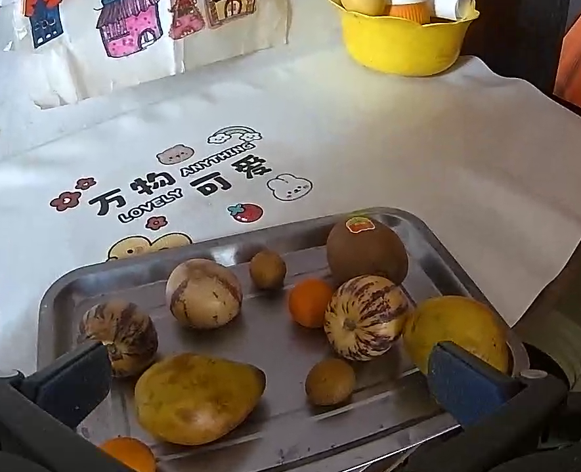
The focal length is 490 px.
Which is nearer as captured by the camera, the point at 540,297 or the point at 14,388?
the point at 14,388

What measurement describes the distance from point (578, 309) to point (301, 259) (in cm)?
54.9

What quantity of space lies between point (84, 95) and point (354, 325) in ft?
1.35

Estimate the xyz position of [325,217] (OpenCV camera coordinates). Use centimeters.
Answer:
(2.9, -1.5, 40.9)

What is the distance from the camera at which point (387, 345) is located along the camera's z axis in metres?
0.29

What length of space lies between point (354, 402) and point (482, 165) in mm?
314

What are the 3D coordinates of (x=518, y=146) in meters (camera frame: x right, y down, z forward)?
(0.266, -0.102, 0.522)

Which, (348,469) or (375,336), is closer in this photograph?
(348,469)

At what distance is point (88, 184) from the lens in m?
0.47

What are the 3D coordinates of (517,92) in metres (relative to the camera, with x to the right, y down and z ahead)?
(0.325, -0.202, 0.627)

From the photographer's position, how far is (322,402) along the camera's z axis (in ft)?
0.92

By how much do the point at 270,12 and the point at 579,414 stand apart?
664mm

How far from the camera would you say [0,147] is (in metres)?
0.50

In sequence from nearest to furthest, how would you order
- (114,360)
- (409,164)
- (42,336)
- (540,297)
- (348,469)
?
1. (348,469)
2. (114,360)
3. (42,336)
4. (540,297)
5. (409,164)

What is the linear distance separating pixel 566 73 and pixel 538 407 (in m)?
0.92

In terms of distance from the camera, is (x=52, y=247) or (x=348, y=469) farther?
(x=52, y=247)

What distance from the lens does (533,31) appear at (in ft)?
2.62

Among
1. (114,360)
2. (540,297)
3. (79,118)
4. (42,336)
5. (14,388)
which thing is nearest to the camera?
(14,388)

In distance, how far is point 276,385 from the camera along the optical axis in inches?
11.83

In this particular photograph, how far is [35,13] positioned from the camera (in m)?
0.44

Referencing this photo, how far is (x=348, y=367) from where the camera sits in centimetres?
28.6

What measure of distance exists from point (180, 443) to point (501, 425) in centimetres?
21.5

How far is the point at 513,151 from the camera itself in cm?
51.3
